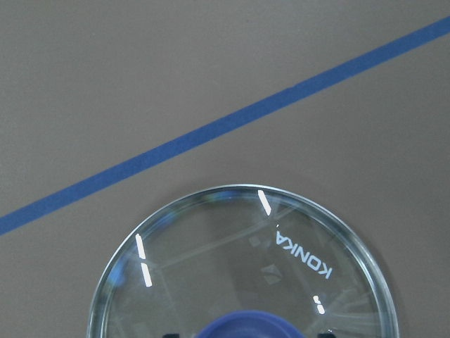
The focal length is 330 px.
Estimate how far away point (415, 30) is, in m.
0.21
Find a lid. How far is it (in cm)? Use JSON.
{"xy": [254, 260], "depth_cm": 19.7}
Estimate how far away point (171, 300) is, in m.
0.20
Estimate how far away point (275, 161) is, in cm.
20.4
